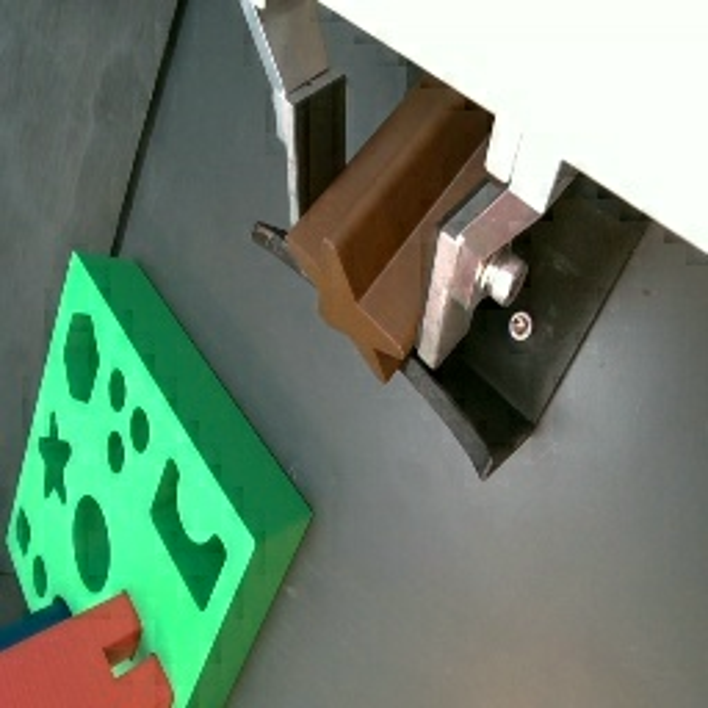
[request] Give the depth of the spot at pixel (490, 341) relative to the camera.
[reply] roughly 19.8 centimeters
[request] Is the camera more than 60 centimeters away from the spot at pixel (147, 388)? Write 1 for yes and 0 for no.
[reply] 0
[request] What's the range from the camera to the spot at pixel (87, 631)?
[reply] roughly 25.7 centimeters
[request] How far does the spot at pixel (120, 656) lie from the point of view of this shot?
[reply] roughly 27.3 centimeters
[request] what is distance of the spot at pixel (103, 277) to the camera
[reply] roughly 31.6 centimeters
